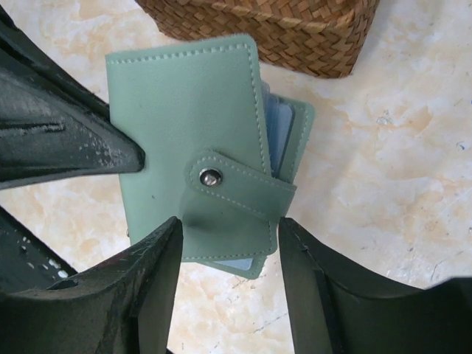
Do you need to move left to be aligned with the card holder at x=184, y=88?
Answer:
yes
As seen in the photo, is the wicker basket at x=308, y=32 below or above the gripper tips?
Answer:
above
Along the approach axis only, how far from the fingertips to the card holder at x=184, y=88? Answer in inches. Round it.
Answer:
1 in
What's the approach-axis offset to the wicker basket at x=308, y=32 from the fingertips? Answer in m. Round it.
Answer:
0.12 m
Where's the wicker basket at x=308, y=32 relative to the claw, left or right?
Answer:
right
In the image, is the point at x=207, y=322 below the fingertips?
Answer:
yes
